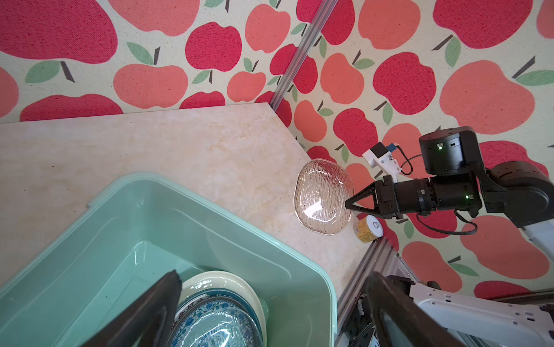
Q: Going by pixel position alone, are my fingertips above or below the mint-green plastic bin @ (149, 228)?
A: below
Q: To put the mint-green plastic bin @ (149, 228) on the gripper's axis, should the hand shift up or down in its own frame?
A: down
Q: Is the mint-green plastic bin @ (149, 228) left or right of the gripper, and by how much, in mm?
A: left: 228 mm
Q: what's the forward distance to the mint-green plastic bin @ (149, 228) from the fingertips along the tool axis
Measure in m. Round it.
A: 0.21 m
